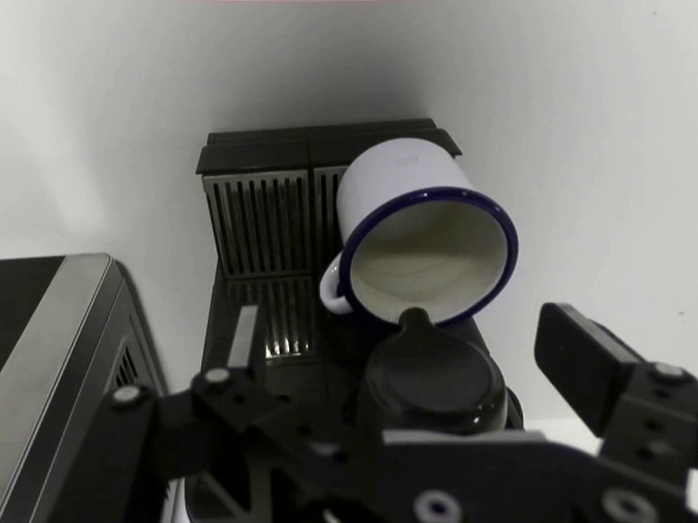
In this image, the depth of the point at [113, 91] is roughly 33.6 centimetres.
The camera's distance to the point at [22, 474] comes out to 24.4 centimetres.
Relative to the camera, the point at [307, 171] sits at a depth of 31.0 centimetres.
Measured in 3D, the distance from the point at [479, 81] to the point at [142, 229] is 28.8 centimetres.
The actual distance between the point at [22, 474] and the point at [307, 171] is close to 23.0 centimetres.
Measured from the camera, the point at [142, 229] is 40.3 centimetres away.
